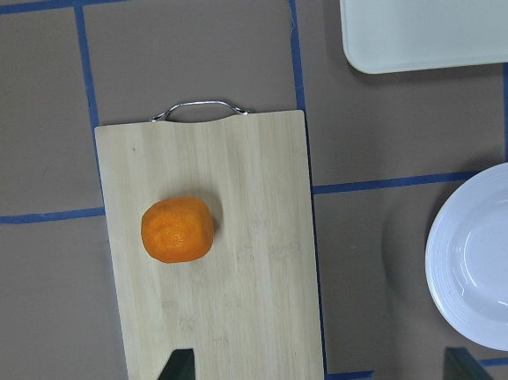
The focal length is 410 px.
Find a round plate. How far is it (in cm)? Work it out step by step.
Location: (496, 251)
Edge pixels: (494, 166), (494, 347)
Apparent size = 347 - 166 = 181 px
Actual size ≈ 21.6 cm
Depth = focal length × actual size / apparent size = 410 × 21.6 / 181 = 48.9 cm
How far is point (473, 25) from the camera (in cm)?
46.3
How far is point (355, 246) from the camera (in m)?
0.500
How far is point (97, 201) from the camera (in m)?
0.490
